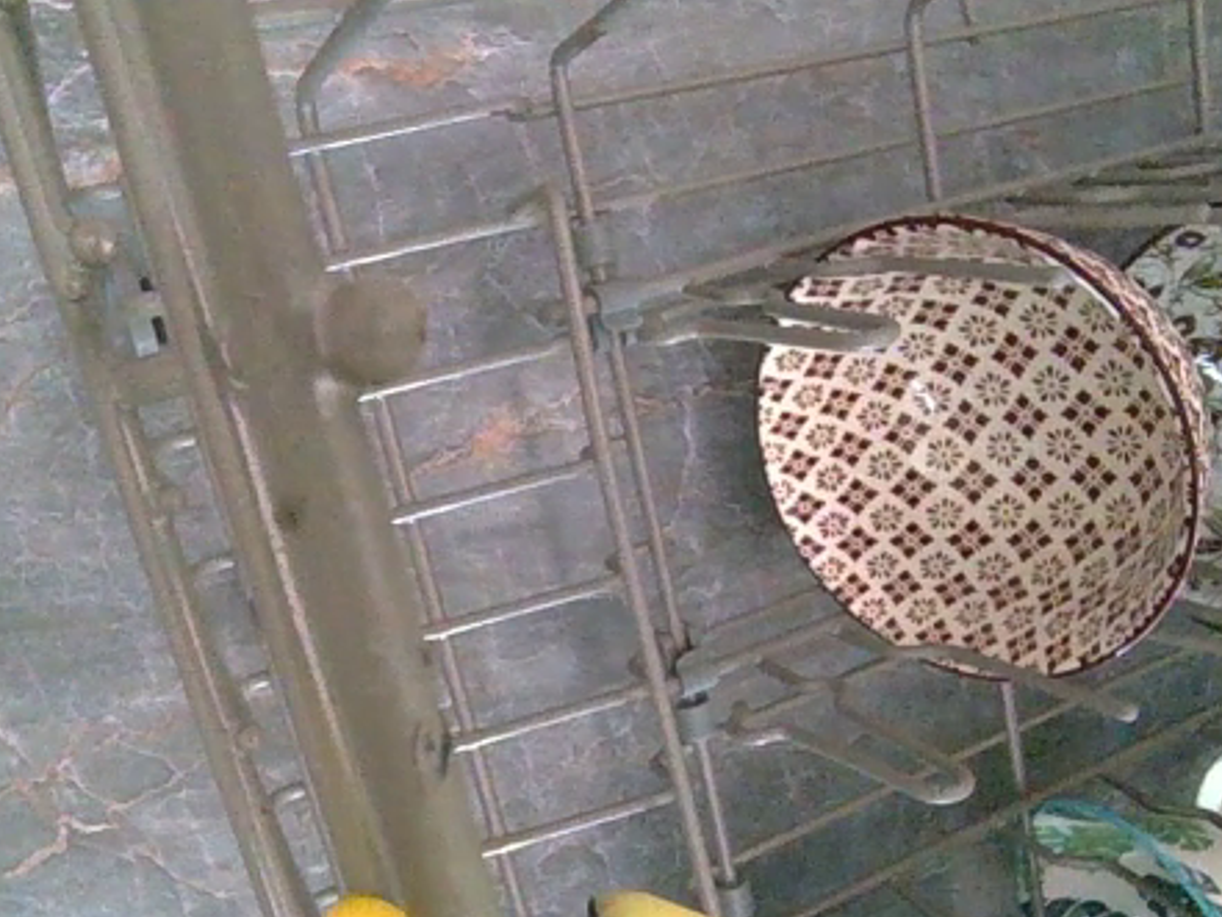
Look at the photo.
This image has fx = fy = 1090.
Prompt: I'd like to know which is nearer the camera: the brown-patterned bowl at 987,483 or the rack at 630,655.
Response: The brown-patterned bowl

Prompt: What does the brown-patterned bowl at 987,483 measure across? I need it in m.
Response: Around 0.112 m

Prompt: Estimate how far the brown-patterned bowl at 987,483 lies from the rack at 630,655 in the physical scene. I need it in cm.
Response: Around 11.4 cm

